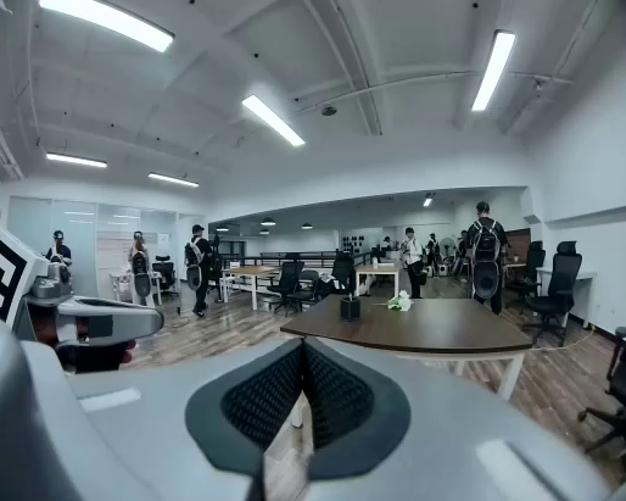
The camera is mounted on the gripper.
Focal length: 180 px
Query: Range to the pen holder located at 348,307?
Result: about 106.0 centimetres
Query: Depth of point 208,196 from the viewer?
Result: about 523.1 centimetres
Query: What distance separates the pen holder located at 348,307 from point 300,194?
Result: about 331.7 centimetres
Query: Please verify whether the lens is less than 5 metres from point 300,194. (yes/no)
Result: yes
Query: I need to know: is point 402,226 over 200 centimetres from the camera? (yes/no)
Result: yes
